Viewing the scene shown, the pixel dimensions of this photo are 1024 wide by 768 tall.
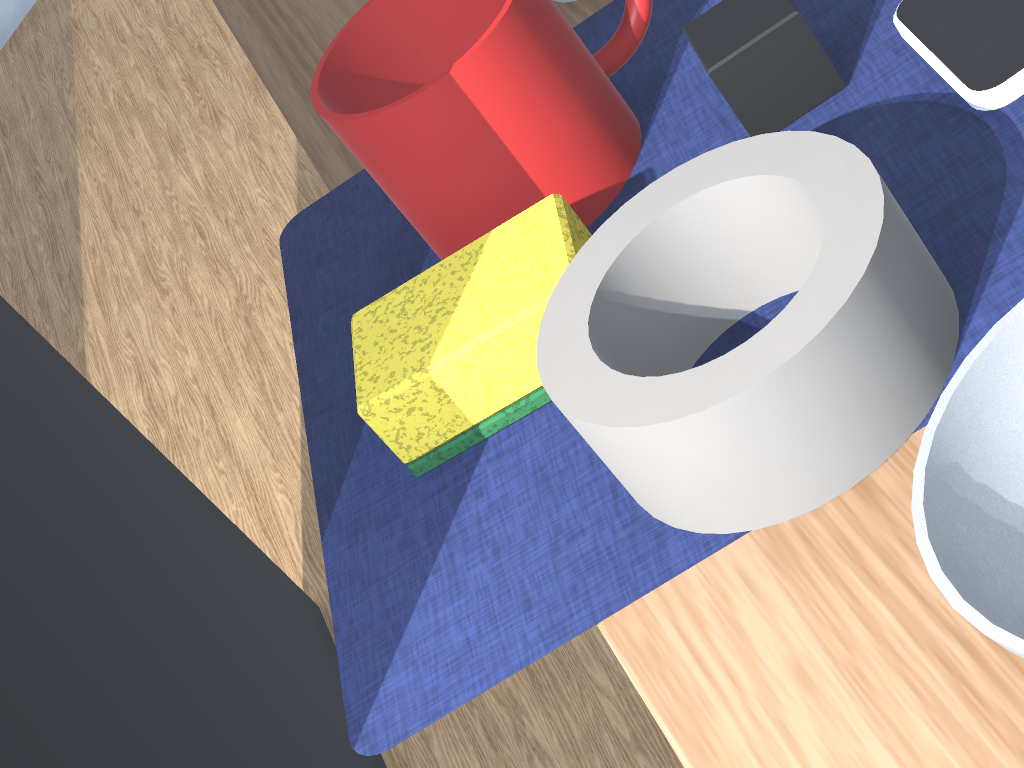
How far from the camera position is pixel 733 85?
685mm

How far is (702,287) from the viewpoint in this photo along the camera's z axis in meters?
0.633

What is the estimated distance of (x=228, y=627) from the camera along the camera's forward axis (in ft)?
5.534

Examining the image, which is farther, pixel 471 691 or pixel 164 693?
pixel 164 693

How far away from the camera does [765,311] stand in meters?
0.638

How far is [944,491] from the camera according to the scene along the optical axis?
0.496m

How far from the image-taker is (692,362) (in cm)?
64.0

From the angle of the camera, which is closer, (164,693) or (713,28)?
(713,28)

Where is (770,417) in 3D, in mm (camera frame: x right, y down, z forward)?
(68, 9, 547)

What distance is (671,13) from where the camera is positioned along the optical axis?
792mm

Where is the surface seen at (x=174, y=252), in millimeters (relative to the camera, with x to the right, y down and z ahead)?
(-446, -174, 2748)

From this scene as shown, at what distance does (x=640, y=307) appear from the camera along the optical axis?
62.3cm

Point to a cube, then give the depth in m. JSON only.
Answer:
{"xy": [763, 61], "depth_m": 0.682}

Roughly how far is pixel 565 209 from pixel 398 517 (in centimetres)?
11.4

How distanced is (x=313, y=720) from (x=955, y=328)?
3.969ft

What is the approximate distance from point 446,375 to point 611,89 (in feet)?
0.462

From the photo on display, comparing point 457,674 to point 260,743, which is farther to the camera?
point 260,743

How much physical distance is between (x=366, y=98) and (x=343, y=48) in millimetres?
20
